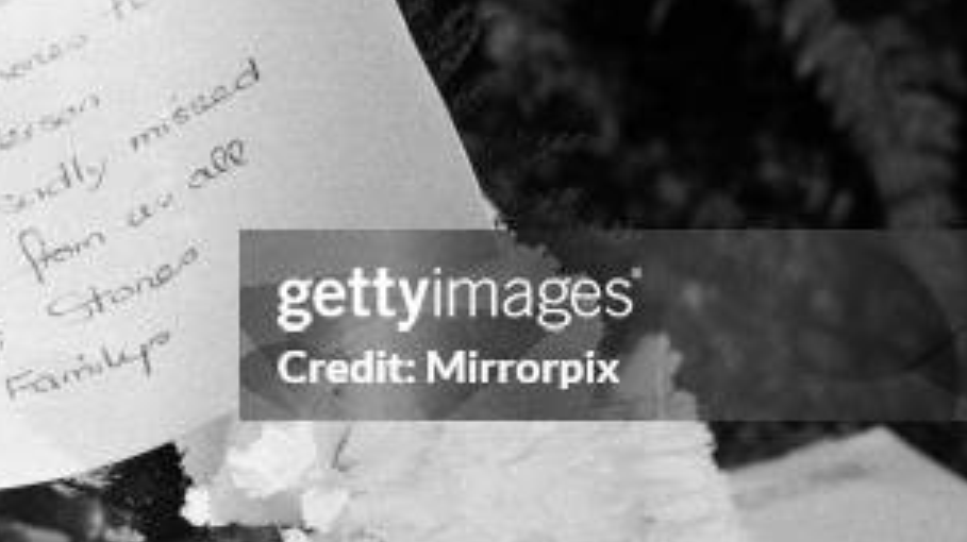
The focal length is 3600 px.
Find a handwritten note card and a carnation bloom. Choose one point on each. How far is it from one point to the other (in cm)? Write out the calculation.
Handwritten note card: at (33, 202), depth ≈ 44.9 cm
Carnation bloom: at (473, 534), depth ≈ 44.1 cm
Gap in the image plane ≈ 6.7 cm
Depth gap = 44.9 − 44.1 = 0.8 cm
Straight-line distance = √(gap in the image plane² + depth gap²) = √(6.7² + 0.8²) = 6.7 cm
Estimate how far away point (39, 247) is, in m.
0.452
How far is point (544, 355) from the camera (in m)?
0.454
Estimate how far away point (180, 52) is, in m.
0.452
